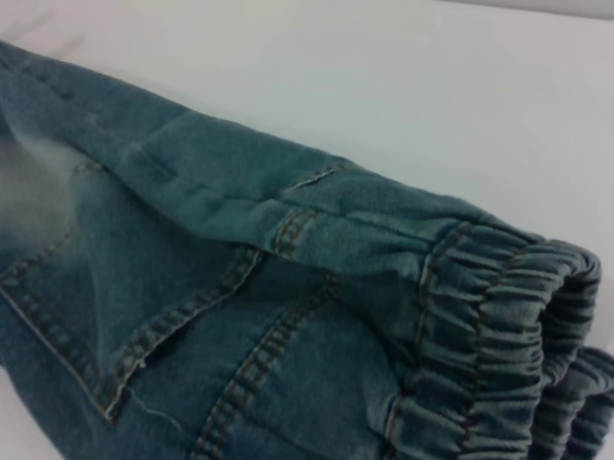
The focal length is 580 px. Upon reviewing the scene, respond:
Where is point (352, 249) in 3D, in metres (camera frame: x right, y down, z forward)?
(0.017, 0.007, 0.215)

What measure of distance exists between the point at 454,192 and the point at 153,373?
16.2 cm

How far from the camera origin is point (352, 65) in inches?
14.03

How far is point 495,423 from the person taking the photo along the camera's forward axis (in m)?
0.171

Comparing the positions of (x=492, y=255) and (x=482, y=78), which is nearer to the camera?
(x=492, y=255)

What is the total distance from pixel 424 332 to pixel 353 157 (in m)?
0.144

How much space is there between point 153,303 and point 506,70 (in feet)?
0.729

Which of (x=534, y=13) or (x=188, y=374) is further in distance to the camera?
(x=534, y=13)

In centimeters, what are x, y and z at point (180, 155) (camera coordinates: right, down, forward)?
(-6.6, -3.9, 30.3)

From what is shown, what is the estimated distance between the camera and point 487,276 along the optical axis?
18.3 centimetres

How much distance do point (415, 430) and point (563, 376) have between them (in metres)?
0.054

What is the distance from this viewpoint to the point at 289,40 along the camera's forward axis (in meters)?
0.387

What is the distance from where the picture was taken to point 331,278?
0.235 metres

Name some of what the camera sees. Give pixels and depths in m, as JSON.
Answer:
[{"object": "gathered waistband", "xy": [490, 335], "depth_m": 0.175}]

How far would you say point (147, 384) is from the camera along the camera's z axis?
21.9 centimetres

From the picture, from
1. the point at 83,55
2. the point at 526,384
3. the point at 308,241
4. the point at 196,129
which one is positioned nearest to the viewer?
the point at 526,384

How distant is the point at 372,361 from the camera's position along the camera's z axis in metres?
0.206

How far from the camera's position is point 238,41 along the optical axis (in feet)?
1.320
